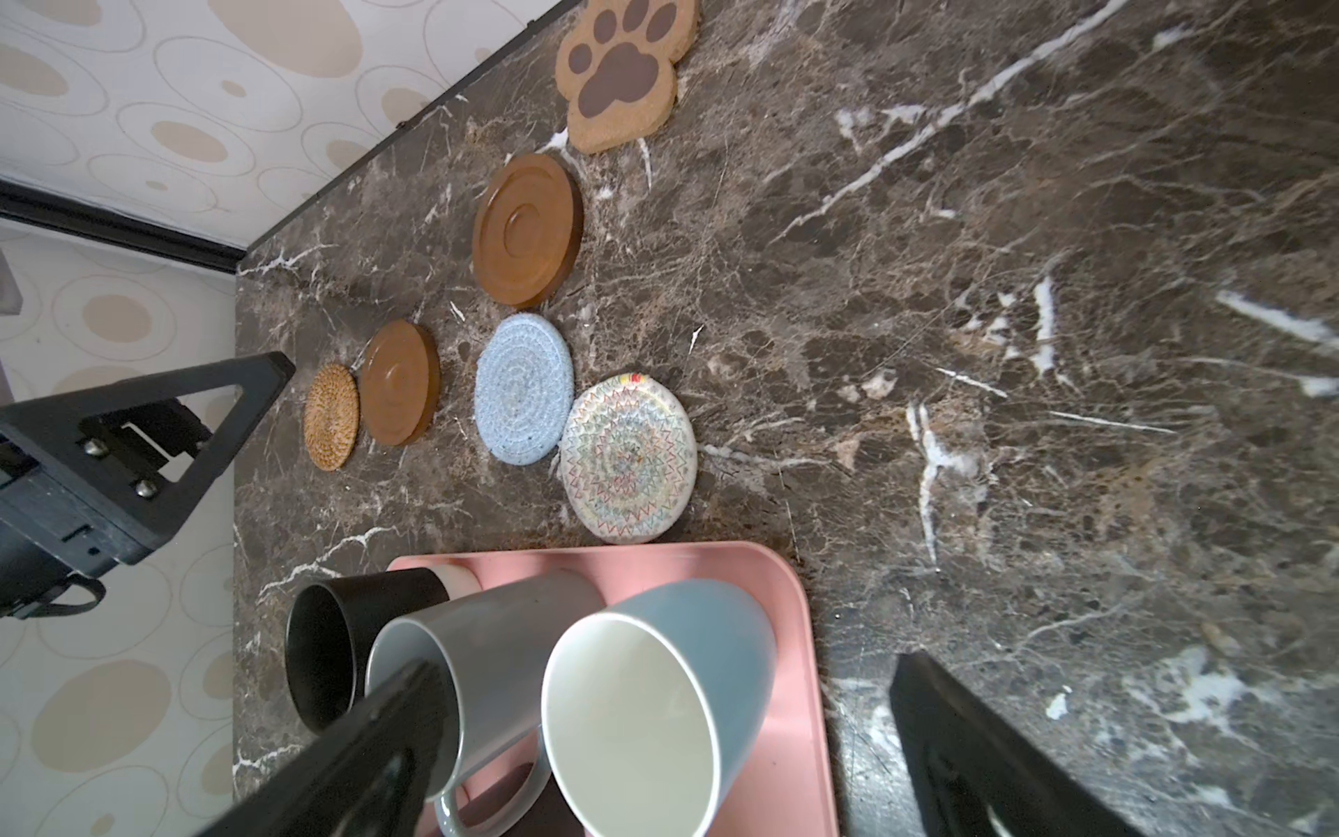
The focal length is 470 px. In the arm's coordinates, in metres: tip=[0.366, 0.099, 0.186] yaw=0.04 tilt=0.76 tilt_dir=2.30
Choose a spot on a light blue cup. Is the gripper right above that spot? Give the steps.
Light blue cup: pixel (630, 777)
Spot straight below the gripper: (836, 546)
Offset right in the image ≈ -0.072 m
Offset up in the image ≈ -0.083 m
Image right, in the arm's axes = (cos(yaw), sin(yaw)) = (cos(0.04), sin(0.04)) = (0.999, 0.040)
Image up, in the arm's axes = (-sin(yaw), cos(yaw)) = (-0.040, 0.999)
Move = offset right × image right + offset up × image up = -0.072 × (0.999, 0.040) + (-0.083) × (-0.040, 0.999) = (-0.069, -0.086) m
Target = tip + move = (0.366, 0.099) + (-0.069, -0.086) = (0.297, 0.013) m
Distance to move = √((-0.069)² + (-0.086)²) = 0.110 m
Lined up (within 0.02 m)? 0.110 ≥ 0.02, so no
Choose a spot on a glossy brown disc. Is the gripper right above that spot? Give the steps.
Glossy brown disc: pixel (527, 222)
Spot straight below the gripper: (836, 546)
Offset right in the image ≈ -0.219 m
Offset up in the image ≈ 0.216 m
Image right, in the arm's axes = (cos(yaw), sin(yaw)) = (cos(0.04), sin(0.04)) = (0.999, 0.040)
Image up, in the arm's axes = (-sin(yaw), cos(yaw)) = (-0.040, 0.999)
Move = offset right × image right + offset up × image up = -0.219 × (0.999, 0.040) + 0.216 × (-0.040, 0.999) = (-0.227, 0.207) m
Target = tip + move = (0.366, 0.099) + (-0.227, 0.207) = (0.139, 0.306) m
Distance to move = √((-0.227)² + 0.207²) = 0.307 m
Lined up (within 0.02 m)? 0.307 ≥ 0.02, so no
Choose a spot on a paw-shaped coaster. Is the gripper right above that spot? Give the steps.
Paw-shaped coaster: pixel (625, 44)
Spot straight below the gripper: (836, 546)
Offset right in the image ≈ -0.126 m
Offset up in the image ≈ 0.311 m
Image right, in the arm's axes = (cos(yaw), sin(yaw)) = (cos(0.04), sin(0.04)) = (0.999, 0.040)
Image up, in the arm's axes = (-sin(yaw), cos(yaw)) = (-0.040, 0.999)
Move = offset right × image right + offset up × image up = -0.126 × (0.999, 0.040) + 0.311 × (-0.040, 0.999) = (-0.138, 0.306) m
Target = tip + move = (0.366, 0.099) + (-0.138, 0.306) = (0.228, 0.405) m
Distance to move = √((-0.138)² + 0.306²) = 0.336 m
Lined up (within 0.02 m)? 0.336 ≥ 0.02, so no
